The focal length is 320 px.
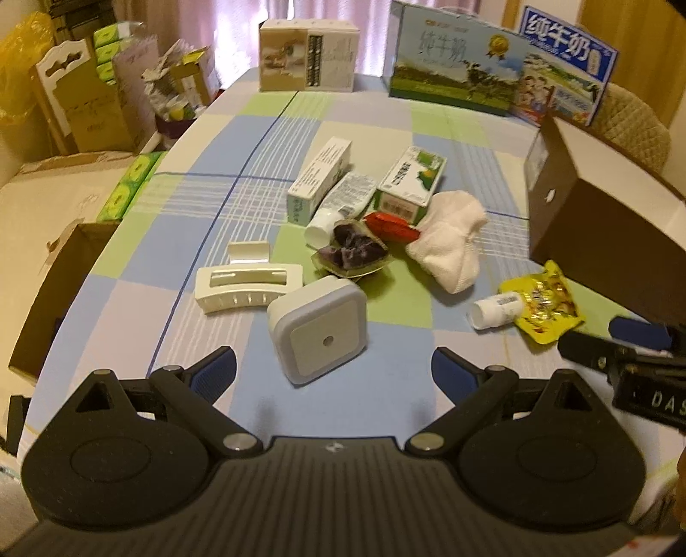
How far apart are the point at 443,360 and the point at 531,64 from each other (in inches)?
28.64

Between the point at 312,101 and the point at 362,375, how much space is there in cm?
48.5

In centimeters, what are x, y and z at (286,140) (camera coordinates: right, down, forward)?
(-6.9, -18.9, 42.8)

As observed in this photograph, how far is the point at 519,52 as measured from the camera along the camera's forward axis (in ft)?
1.482

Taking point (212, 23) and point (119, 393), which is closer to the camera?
point (119, 393)

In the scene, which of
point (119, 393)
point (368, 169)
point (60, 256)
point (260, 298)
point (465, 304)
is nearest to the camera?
point (119, 393)

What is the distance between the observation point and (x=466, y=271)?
0.257 m

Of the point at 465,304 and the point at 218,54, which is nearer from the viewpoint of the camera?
the point at 465,304

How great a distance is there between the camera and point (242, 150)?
408mm

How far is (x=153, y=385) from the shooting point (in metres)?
0.080

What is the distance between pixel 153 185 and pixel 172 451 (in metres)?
0.393

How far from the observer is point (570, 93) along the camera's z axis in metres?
0.475

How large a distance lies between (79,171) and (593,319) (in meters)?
1.404

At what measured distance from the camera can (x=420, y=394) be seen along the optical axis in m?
0.222

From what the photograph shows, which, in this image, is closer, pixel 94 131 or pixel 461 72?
pixel 461 72

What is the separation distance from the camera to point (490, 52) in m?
0.462

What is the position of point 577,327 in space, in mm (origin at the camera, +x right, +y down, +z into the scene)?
(257, 59, 265)

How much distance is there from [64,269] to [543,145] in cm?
86.3

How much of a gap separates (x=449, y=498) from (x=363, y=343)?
0.623 ft

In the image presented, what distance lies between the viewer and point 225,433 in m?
0.062

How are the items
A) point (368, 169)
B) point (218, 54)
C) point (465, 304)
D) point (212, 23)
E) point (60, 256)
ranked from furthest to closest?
point (218, 54)
point (212, 23)
point (60, 256)
point (368, 169)
point (465, 304)

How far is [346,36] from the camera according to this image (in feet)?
1.514

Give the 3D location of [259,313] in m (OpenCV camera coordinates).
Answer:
(-0.062, 0.033, 0.257)
